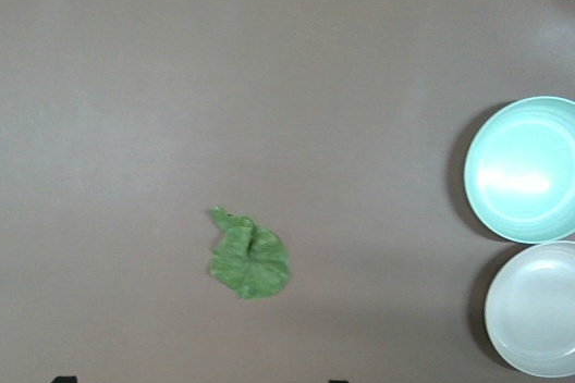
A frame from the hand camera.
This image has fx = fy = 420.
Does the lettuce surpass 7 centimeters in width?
Yes

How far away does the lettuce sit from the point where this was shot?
61.0 centimeters

